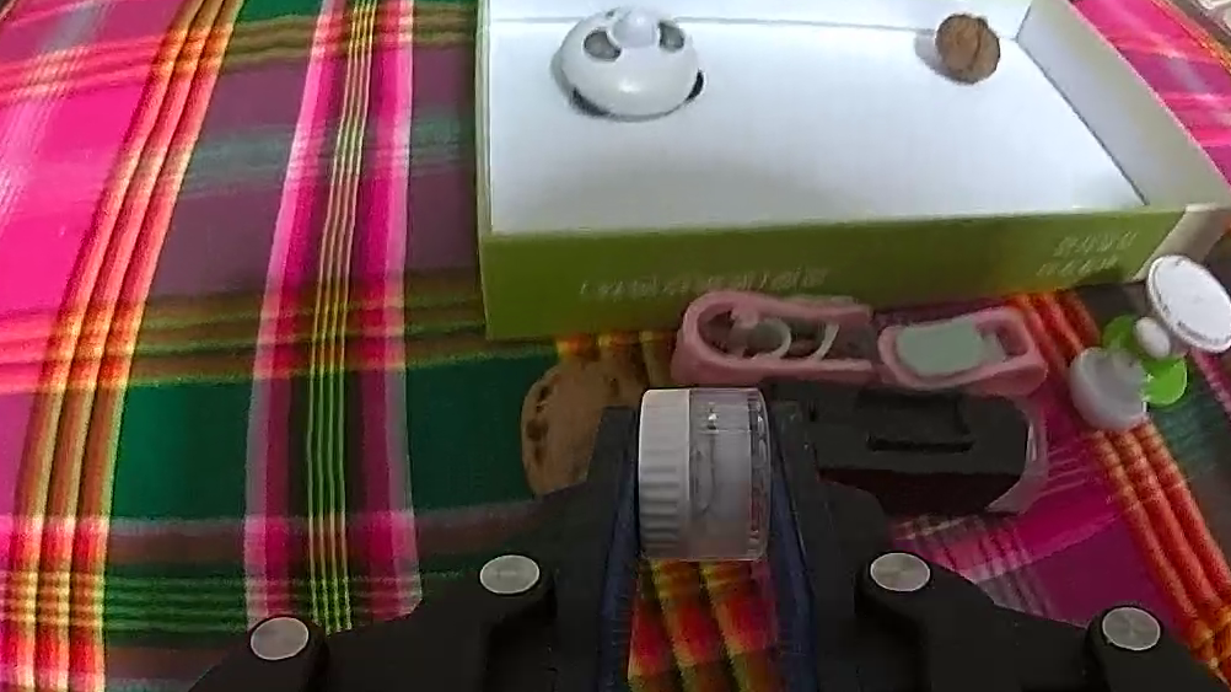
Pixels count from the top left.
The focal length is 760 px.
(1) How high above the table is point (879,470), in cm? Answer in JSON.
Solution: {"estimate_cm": 2.0}
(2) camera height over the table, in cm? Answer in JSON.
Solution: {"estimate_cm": 15.1}
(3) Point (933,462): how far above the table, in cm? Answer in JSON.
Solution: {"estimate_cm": 2.0}
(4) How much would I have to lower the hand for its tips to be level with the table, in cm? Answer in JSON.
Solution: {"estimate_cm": 3.4}
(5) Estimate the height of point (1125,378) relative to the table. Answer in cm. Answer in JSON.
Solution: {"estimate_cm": 1.7}
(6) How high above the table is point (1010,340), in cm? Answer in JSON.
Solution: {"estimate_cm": 1.6}
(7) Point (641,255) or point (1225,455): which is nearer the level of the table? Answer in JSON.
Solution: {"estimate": "point (1225,455)"}
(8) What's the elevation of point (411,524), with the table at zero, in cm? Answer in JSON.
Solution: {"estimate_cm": 0.0}
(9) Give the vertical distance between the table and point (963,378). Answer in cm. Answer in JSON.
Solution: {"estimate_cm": 1.9}
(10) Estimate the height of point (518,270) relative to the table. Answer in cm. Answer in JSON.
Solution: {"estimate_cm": 2.7}
